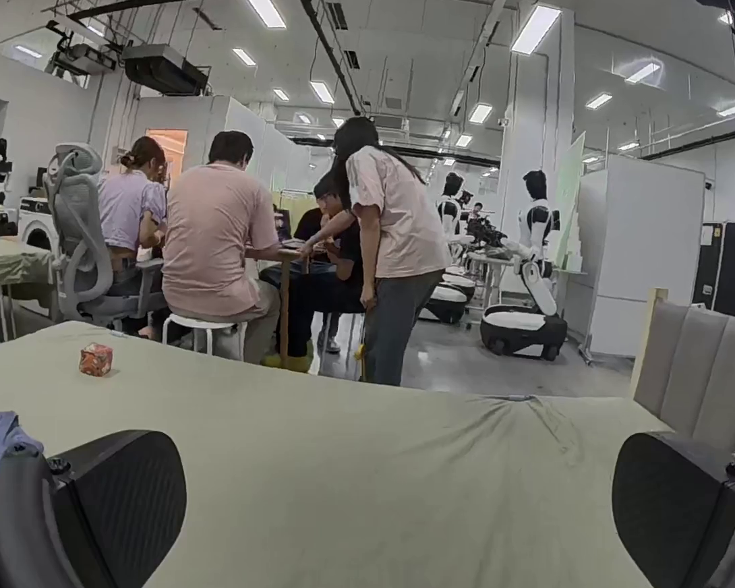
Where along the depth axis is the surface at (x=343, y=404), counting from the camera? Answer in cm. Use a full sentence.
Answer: The depth of the surface at (x=343, y=404) is 97.2 cm.
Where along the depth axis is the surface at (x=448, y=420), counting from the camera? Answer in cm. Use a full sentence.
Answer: The depth of the surface at (x=448, y=420) is 93.2 cm.
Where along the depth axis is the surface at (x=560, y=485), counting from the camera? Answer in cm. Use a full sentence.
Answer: The depth of the surface at (x=560, y=485) is 65.2 cm.
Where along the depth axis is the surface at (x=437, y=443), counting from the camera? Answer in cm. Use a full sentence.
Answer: The depth of the surface at (x=437, y=443) is 82.1 cm.
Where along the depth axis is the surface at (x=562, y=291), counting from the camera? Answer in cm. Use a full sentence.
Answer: The depth of the surface at (x=562, y=291) is 344.0 cm.
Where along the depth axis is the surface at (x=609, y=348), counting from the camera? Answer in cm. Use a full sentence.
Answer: The depth of the surface at (x=609, y=348) is 281.3 cm.
